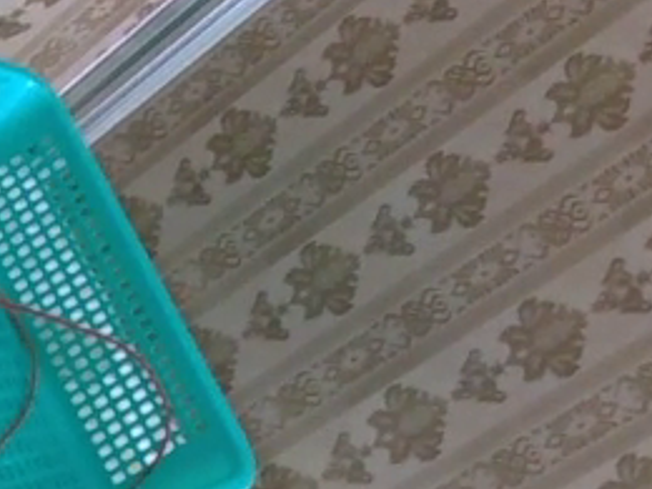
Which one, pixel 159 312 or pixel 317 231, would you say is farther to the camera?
pixel 317 231

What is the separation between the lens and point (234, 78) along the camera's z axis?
0.87 m

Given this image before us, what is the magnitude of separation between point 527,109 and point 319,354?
26.9cm

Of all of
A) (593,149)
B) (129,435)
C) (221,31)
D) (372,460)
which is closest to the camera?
(129,435)

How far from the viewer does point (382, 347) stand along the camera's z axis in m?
0.81

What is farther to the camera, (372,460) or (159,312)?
(372,460)

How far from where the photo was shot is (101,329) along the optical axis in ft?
2.32

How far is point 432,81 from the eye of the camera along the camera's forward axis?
0.80 m

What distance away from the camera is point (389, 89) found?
815mm

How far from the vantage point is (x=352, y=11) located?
82.9 cm

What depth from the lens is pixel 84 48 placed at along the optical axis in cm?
85.8

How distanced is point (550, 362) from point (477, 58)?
0.820 ft

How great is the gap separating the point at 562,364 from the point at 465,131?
0.663ft

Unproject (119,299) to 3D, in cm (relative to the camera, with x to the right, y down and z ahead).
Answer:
(-14.7, 3.9, 70.8)

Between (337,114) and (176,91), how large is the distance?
160mm

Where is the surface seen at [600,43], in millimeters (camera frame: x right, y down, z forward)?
(214, -156, 748)

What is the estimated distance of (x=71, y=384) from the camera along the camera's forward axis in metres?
0.71

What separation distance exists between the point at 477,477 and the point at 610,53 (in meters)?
0.35

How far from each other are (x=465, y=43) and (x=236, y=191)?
0.24 meters

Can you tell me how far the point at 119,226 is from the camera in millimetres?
716

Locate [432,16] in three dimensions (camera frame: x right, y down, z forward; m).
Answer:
(0.088, -0.188, 0.801)

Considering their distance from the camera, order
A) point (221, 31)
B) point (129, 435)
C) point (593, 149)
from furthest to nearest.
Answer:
point (221, 31) → point (593, 149) → point (129, 435)
